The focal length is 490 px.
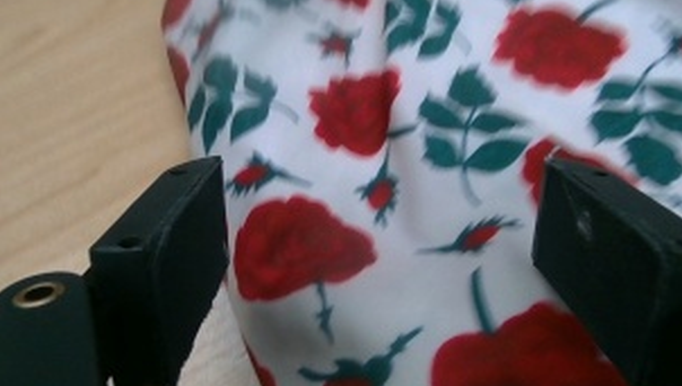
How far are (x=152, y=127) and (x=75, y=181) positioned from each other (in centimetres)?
3.2

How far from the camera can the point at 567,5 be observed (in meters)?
0.18

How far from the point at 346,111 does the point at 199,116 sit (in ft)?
0.17

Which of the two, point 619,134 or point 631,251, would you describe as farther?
point 619,134

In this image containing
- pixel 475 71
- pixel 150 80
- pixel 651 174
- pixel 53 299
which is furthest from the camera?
pixel 150 80

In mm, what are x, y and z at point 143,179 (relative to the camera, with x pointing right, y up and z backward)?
(-68, 5, -168)

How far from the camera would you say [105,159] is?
174 mm

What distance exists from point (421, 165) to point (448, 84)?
0.121 ft

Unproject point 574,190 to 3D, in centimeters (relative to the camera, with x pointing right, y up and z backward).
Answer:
(4.2, 0.0, -8.8)

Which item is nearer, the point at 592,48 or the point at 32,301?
the point at 32,301

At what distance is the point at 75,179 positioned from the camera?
0.17 metres

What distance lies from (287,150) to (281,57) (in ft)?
0.14

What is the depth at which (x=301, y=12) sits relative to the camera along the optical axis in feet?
0.63

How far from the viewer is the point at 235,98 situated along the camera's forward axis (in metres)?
0.17

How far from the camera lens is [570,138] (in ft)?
0.51

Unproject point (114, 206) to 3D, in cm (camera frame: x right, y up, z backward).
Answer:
(-7.6, -0.4, -16.4)

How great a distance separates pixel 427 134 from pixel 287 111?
0.05 meters

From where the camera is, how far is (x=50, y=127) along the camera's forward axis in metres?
0.18

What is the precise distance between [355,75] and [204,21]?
6.7 centimetres

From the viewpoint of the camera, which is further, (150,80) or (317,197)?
(150,80)

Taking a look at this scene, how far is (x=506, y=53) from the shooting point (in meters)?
0.17

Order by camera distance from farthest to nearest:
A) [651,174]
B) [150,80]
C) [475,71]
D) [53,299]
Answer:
1. [150,80]
2. [475,71]
3. [651,174]
4. [53,299]

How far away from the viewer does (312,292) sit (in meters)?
0.13
